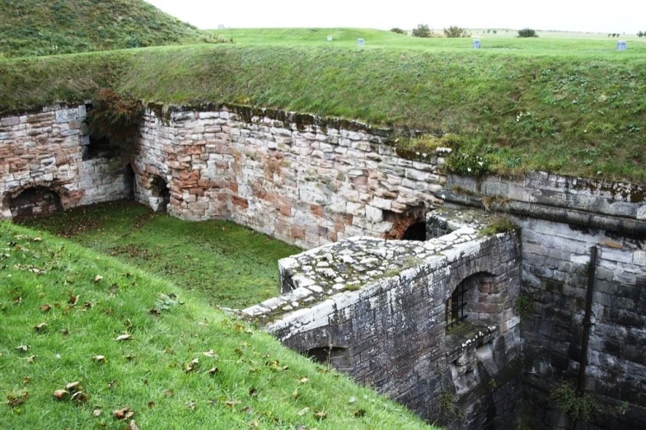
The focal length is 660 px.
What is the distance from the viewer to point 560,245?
10.9m

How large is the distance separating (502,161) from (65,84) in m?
13.3

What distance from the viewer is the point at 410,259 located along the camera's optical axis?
9.73m

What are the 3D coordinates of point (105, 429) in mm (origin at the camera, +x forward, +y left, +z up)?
(5086, 1670, -1645)

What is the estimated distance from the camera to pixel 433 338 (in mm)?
9953

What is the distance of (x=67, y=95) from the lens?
1884cm

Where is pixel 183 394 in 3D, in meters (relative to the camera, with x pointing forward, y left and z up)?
(5.68, 1.20, -1.54)

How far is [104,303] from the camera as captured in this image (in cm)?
701

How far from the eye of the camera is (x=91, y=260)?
8445 mm

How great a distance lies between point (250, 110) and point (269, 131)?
2.92 feet

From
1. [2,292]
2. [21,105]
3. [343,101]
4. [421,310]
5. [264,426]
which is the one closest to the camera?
[264,426]

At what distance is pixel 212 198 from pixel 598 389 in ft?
36.0

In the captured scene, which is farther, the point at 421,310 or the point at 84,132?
the point at 84,132

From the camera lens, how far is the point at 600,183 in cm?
1045

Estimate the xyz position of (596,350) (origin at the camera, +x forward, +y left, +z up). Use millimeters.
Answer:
(10805, -4460, -2207)

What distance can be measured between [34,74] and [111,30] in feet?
26.7

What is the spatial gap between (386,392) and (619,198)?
4.70 metres

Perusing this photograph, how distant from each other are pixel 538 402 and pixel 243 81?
1077cm

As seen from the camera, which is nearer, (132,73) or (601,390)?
(601,390)

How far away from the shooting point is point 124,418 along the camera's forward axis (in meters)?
5.21

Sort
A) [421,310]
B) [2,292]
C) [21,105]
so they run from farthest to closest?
[21,105]
[421,310]
[2,292]

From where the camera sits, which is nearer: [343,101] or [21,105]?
[343,101]

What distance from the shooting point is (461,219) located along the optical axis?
11555 mm
